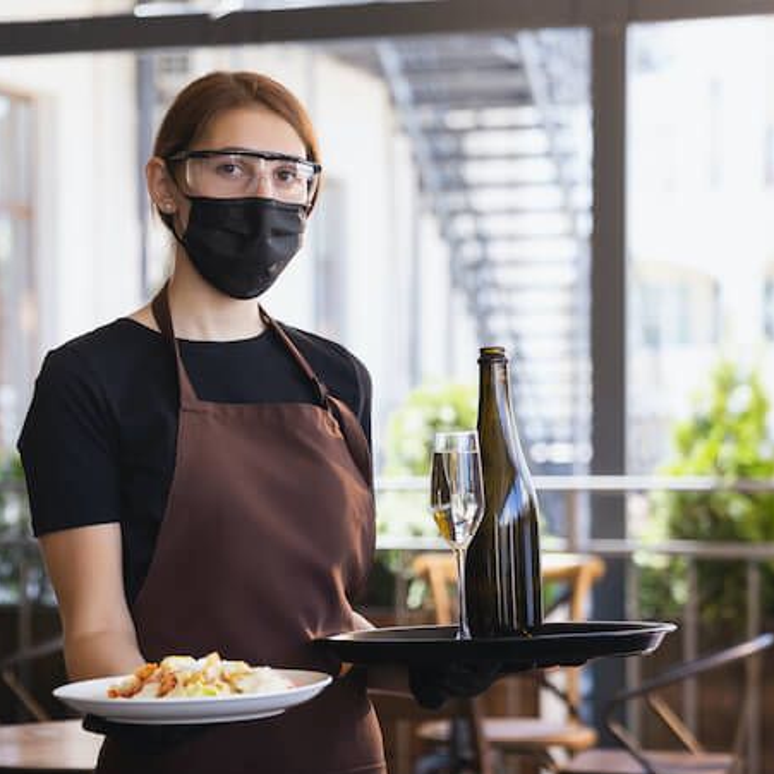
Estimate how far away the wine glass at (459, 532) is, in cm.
192.2
